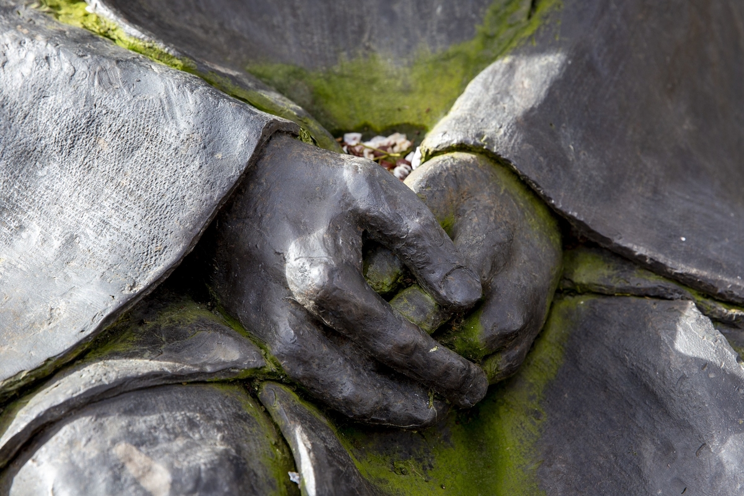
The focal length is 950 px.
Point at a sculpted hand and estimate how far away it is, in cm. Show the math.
Location: (330, 288)
Opposite edges: (254, 166), (438, 413)
Size in the image = sqrt((438 - 254)^2 + (413 - 166)^2) = 308 px
Real size ≈ 15.0 cm
Distance = focal length * real size / size in the image = 950 * 15.0 / 308 = 46.3 cm
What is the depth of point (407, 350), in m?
0.45
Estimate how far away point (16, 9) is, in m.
0.51
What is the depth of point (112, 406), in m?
0.42
